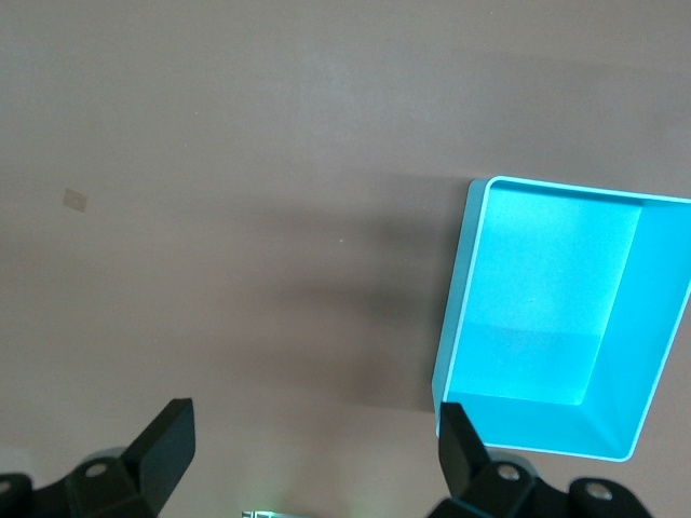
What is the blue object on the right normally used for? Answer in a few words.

Holding or storing items

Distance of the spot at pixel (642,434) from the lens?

about 23.8 inches

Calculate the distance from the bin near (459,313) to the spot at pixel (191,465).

about 18.9 inches

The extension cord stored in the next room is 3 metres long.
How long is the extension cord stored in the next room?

3 metres

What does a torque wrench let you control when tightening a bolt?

It lets you control how much turning force is applied to the bolt.

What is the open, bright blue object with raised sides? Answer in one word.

Bin

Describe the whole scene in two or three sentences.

An empty, bright blue open container sits on a plain greyish-beige surface at the right, with a soft shadow to its left. Two black gripper fingers reach in from the bottom edge, and a small bit of something pale and greenish shows between them. A small brownish square mark is visible on the surface at the left.

